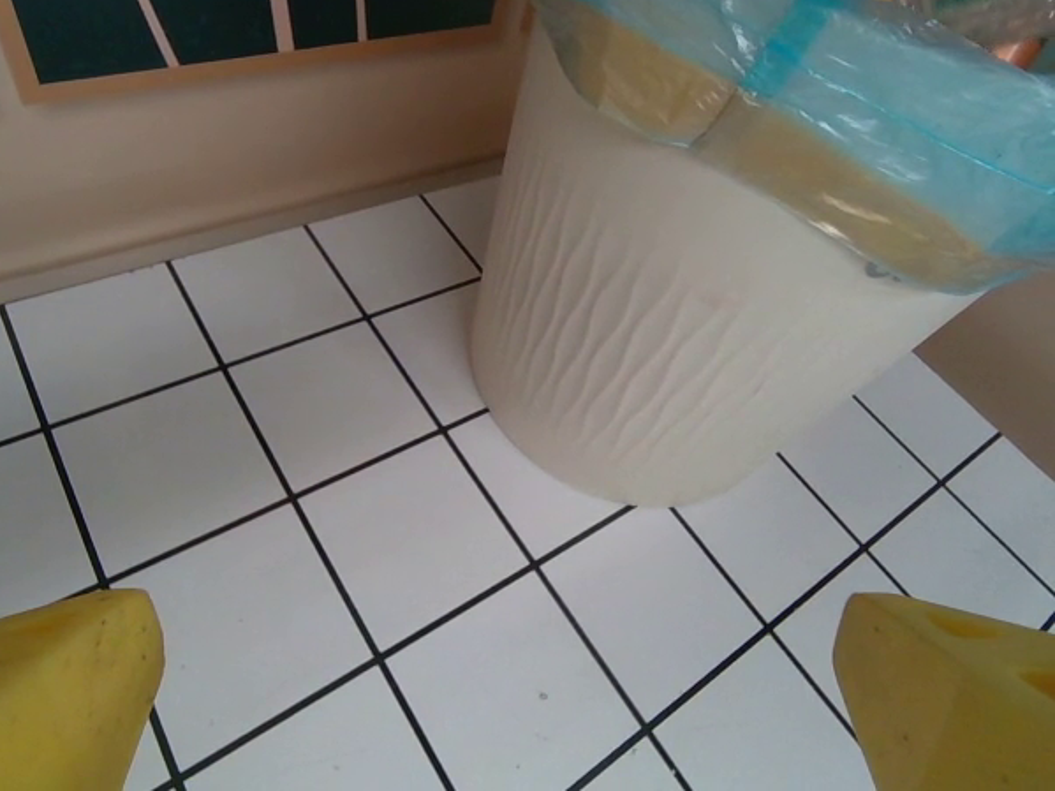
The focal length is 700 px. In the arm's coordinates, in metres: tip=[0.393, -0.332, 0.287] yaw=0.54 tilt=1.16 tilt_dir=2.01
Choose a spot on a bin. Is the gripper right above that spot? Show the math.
Bin: at (703, 298)
Going straight down, the gripper lands: below the picture
Error right in the picture ≈ 0.111 m
Error up in the picture ≈ 0.177 m
Picture right, in the arm's axes = (cos(yaw), sin(yaw)) = (cos(0.54), sin(0.54)) = (0.858, 0.514)
Picture up, in the arm's axes = (-sin(yaw), cos(yaw)) = (-0.514, 0.858)
Move = error right × picture right + error up × picture up = 0.111 × (0.858, 0.514) + 0.177 × (-0.514, 0.858) = (0.004, 0.209) m
Target = tip + move = (0.393, -0.332) + (0.004, 0.209) = (0.397, -0.123) m
Length of the move = √(0.004² + 0.209²) = 0.209 m
Lined up (within 0.02 m)? 0.209 ≥ 0.02, so no
